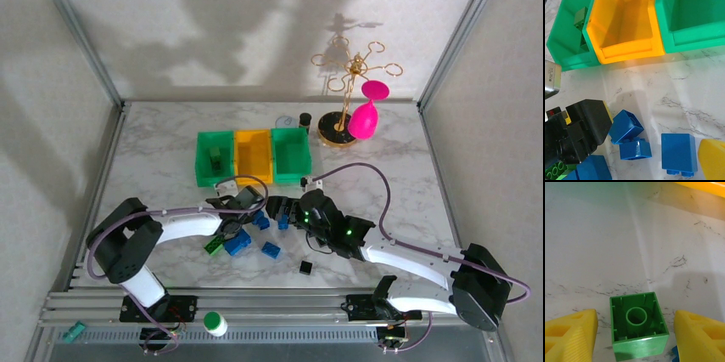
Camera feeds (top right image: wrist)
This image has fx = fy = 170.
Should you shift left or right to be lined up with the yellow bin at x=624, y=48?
right
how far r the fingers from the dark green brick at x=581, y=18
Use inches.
12.4
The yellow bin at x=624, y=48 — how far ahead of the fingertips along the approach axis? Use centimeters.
19.6
